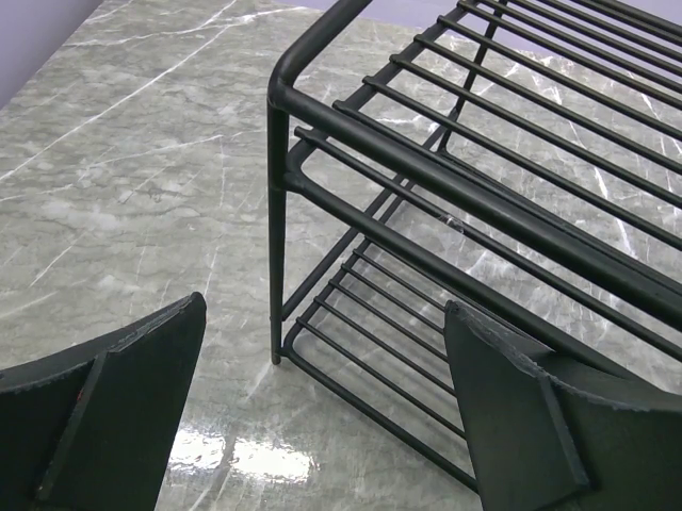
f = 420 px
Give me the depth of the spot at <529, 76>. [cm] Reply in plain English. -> The camera's distance to the spot at <529, 76> comes out to 41.1 cm.
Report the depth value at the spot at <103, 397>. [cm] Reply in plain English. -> The estimated depth of the spot at <103, 397> from the camera is 8.8 cm.
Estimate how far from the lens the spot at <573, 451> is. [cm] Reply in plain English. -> The spot at <573, 451> has a depth from the camera of 6.5 cm.
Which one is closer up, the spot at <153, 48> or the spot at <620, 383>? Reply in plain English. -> The spot at <153, 48> and the spot at <620, 383> differ in depth, and the closer of them is the spot at <620, 383>.
